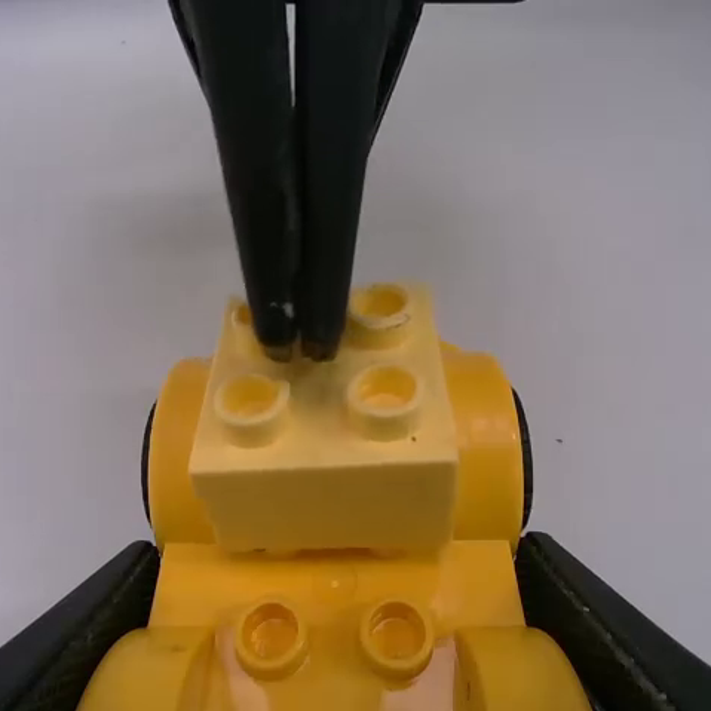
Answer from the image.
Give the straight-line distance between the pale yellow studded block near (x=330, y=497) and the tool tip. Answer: 3 cm.
